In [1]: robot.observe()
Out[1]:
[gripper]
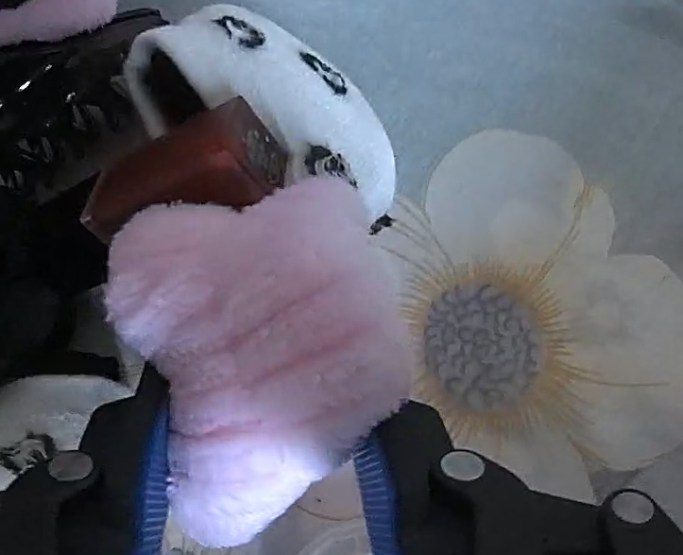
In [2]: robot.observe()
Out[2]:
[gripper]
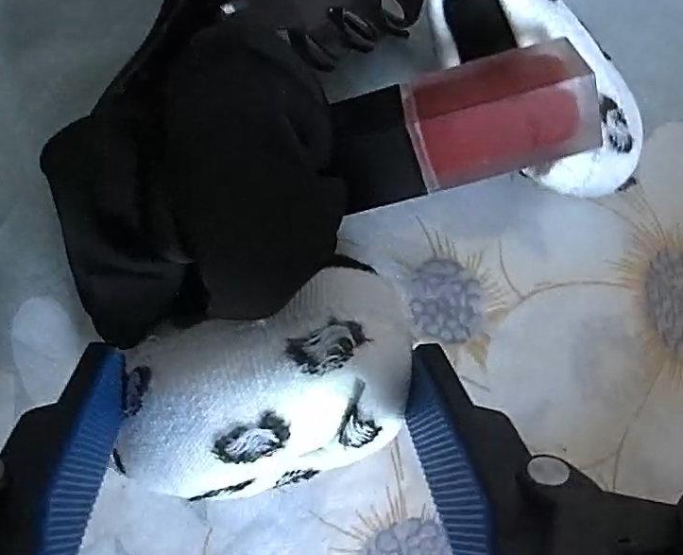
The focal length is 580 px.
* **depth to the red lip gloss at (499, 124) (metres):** 0.12
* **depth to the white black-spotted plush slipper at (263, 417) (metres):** 0.11
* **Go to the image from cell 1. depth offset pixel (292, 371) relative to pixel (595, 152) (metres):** -0.05
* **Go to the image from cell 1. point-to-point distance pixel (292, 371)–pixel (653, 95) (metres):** 0.13
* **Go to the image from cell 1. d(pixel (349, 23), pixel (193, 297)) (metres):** 0.10
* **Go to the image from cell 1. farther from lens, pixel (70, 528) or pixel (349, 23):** pixel (349, 23)
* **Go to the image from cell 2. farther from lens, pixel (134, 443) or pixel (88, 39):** pixel (88, 39)
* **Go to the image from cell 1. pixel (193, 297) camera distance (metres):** 0.10
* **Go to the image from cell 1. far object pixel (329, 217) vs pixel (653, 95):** pixel (653, 95)
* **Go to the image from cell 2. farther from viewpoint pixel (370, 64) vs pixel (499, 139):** pixel (370, 64)
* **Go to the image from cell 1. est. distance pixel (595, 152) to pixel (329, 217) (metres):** 0.09
